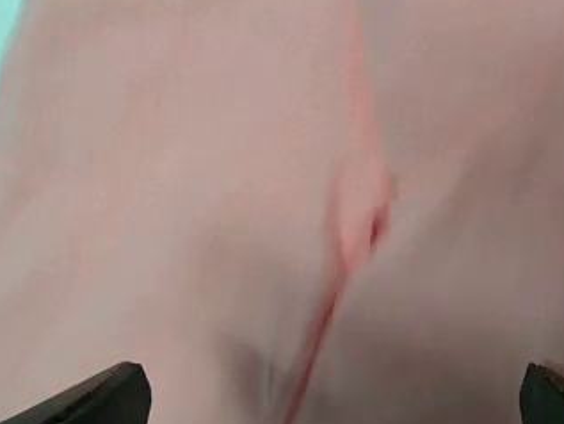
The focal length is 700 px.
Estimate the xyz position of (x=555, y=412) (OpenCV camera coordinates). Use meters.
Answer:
(0.049, 0.036, 0.117)

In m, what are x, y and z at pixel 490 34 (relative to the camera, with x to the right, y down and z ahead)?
(0.045, -0.038, 0.150)

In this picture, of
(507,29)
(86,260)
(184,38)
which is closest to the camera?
(507,29)

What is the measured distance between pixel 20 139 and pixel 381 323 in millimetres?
127

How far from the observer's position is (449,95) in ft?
0.512

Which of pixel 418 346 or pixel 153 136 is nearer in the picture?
pixel 418 346

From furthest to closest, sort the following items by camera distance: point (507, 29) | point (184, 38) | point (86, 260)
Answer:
point (86, 260), point (184, 38), point (507, 29)

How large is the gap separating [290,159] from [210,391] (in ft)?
0.229

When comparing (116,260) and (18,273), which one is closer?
(116,260)

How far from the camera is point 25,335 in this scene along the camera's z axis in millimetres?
234

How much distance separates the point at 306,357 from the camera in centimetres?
18.0

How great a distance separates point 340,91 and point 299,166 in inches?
0.82

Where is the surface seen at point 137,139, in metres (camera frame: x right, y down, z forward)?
(-0.039, -0.019, 0.202)

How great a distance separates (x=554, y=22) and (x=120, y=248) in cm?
13.1

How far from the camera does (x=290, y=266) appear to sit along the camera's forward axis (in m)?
0.180

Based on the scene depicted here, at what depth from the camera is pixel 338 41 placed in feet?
0.553

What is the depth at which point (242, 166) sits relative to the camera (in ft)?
0.607

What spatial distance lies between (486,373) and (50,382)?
0.144m

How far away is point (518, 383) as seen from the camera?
15.1 centimetres

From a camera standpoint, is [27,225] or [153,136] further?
[27,225]

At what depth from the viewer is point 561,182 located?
0.144 m

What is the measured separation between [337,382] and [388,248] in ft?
0.124

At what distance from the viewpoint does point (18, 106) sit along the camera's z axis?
8.82 inches
